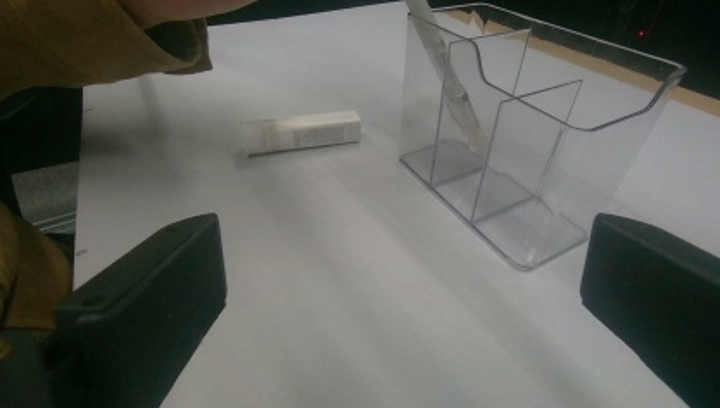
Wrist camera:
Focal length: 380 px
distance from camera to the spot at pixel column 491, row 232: 21 cm
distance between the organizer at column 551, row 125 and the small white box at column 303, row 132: 18 cm
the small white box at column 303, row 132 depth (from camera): 28 cm
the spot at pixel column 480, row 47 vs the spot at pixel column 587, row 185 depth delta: 4 cm
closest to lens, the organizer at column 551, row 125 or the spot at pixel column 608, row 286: the spot at pixel column 608, row 286
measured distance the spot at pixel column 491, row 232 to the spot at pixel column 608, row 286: 13 cm
